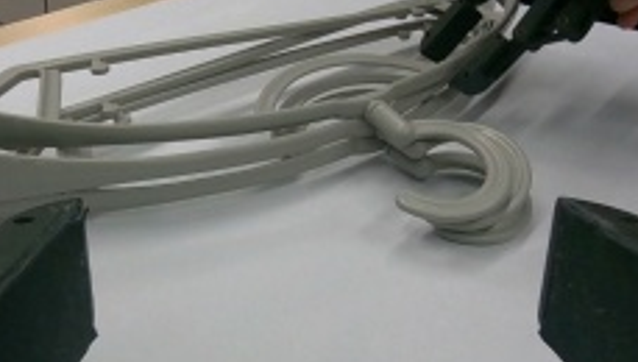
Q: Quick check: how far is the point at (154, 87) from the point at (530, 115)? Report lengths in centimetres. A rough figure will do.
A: 24 centimetres
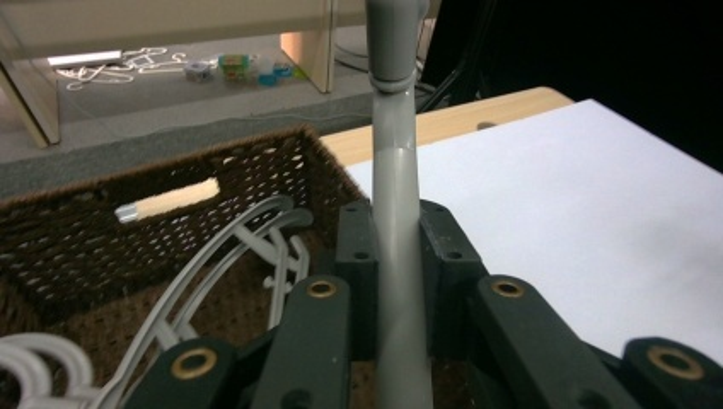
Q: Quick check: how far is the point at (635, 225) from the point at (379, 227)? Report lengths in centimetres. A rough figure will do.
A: 51 centimetres
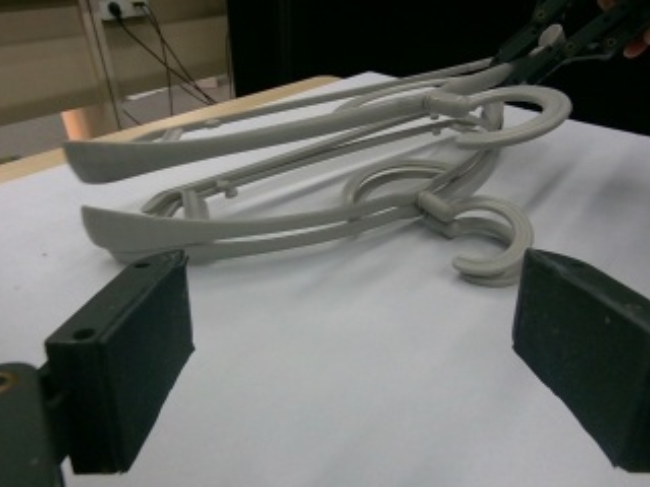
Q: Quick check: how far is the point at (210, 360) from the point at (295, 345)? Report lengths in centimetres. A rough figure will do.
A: 5 centimetres
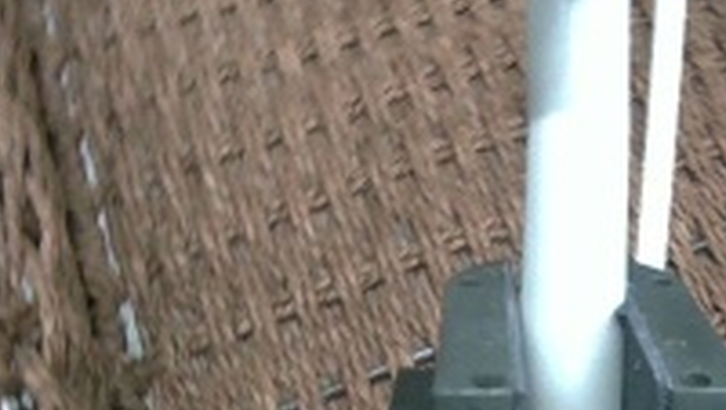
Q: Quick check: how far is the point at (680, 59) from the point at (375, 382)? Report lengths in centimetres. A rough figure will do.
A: 13 centimetres
